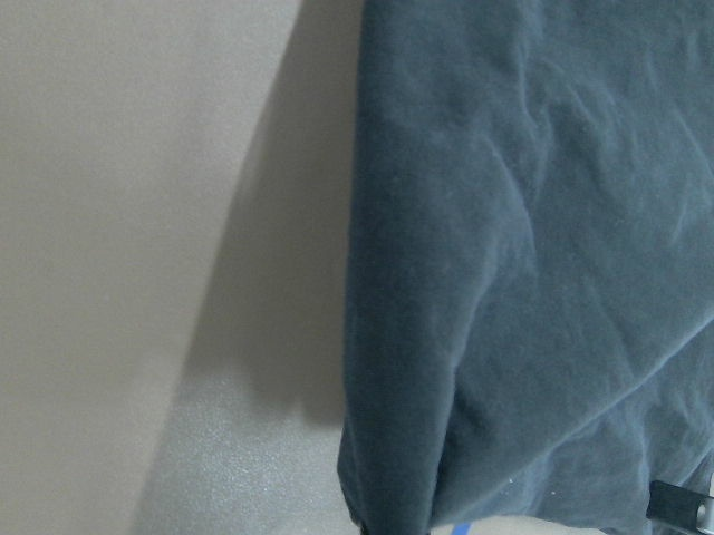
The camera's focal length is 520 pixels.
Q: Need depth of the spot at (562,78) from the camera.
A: 0.195 m
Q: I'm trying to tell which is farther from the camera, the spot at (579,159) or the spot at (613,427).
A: the spot at (613,427)
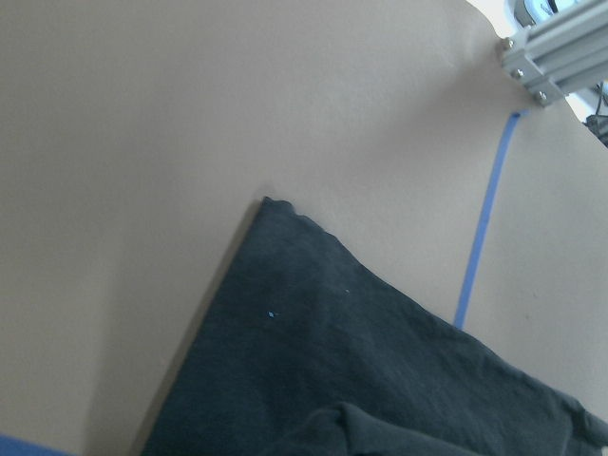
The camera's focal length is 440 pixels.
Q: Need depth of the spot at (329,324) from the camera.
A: 0.267 m
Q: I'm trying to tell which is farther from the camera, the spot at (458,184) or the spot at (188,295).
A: the spot at (458,184)
